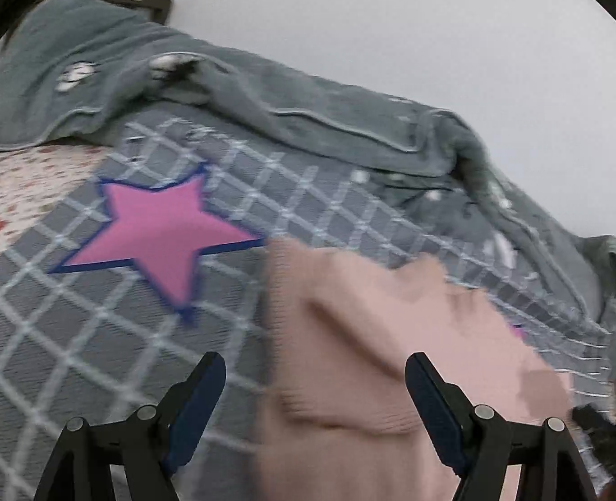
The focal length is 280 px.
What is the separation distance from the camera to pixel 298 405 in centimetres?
12.8

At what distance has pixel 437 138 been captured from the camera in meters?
0.359

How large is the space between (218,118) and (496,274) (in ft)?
1.467

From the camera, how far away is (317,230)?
311 mm

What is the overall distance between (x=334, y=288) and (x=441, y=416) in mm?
131

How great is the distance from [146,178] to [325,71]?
0.619 m

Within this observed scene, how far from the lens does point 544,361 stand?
0.293m

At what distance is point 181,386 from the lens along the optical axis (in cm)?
7.8

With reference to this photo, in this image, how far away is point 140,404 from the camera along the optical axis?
0.333ft

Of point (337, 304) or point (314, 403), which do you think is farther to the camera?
point (337, 304)

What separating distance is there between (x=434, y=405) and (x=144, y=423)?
0.301 ft

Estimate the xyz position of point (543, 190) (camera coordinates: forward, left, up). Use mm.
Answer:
(632, -738, 220)

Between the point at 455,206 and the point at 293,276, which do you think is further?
the point at 455,206

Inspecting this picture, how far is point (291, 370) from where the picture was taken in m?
0.141

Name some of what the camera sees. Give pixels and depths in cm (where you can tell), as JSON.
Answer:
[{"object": "floral sheet", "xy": [1, 195]}, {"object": "large pink star", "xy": [158, 235], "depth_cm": 20.2}, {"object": "grey checked bedspread", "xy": [50, 353]}]

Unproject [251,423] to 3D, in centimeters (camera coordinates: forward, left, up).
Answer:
(12.2, 3.0, -8.9)

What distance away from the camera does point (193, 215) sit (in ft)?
0.766

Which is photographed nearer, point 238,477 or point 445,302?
point 238,477
